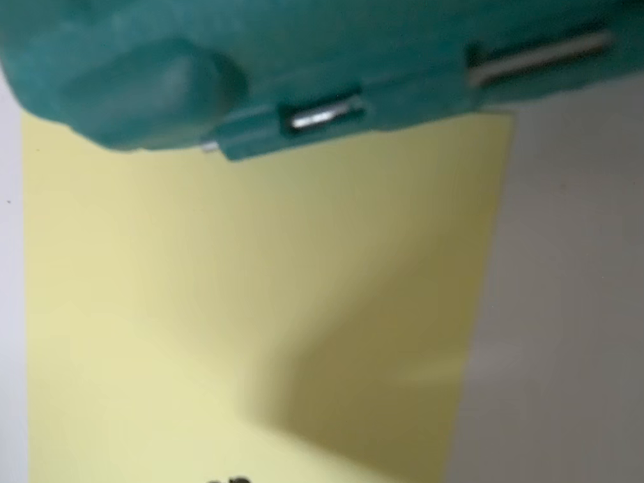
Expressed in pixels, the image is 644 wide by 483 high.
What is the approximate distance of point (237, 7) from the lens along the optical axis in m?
0.048

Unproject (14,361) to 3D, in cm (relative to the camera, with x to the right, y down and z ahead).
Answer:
(-11.6, 4.3, 13.9)

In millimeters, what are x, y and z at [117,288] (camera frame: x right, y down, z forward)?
(-61, 13, 118)

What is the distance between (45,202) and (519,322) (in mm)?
133

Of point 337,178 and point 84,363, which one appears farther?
point 84,363

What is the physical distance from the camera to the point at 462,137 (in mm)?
87

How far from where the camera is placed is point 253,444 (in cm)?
10.8

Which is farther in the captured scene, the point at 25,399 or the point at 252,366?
the point at 25,399

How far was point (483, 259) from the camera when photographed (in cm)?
8.8

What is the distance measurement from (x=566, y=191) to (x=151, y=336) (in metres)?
0.099

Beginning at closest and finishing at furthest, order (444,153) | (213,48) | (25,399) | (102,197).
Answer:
(213,48)
(444,153)
(102,197)
(25,399)

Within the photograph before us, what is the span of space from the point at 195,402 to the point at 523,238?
0.277ft

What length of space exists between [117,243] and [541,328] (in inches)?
4.02

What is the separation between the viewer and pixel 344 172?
9.4cm

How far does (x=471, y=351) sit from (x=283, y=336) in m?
0.039

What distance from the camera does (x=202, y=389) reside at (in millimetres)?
111

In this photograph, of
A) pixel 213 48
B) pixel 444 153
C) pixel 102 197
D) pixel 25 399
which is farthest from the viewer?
pixel 25 399

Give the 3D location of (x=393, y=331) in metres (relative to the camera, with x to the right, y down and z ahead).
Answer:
(0.014, 0.018, 0.094)

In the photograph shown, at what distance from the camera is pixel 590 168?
0.270ft

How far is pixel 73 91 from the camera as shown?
0.053 m

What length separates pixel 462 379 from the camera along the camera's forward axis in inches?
3.58

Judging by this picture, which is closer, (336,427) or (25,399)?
(336,427)
